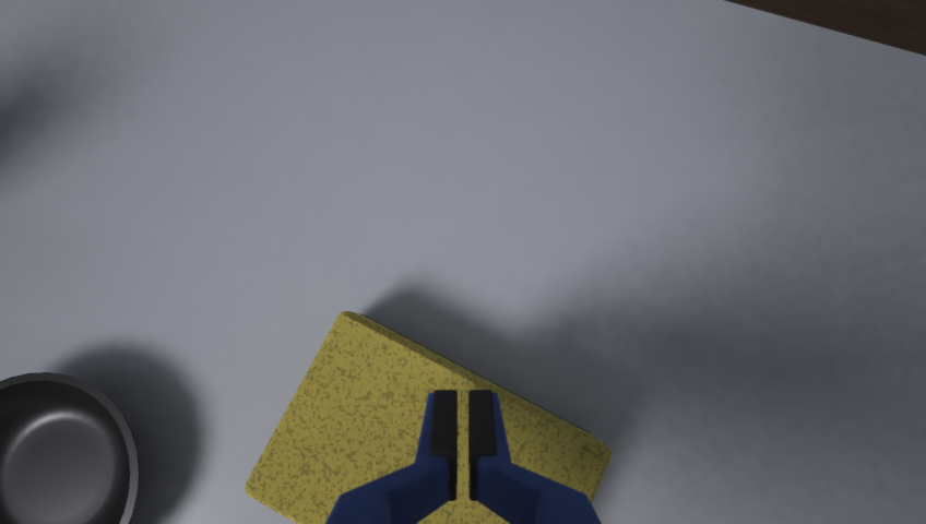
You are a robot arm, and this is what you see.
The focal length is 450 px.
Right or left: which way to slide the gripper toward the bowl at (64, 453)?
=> Pretty sure it's left.
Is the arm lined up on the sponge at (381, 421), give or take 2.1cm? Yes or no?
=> No
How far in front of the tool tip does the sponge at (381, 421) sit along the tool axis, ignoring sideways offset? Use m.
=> 0.011m in the pointing direction.
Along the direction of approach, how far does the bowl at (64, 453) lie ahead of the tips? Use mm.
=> 19mm forward.
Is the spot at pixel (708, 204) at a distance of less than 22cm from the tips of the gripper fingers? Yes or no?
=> Yes
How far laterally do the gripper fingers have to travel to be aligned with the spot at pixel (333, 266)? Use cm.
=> Close to 5.6cm left.
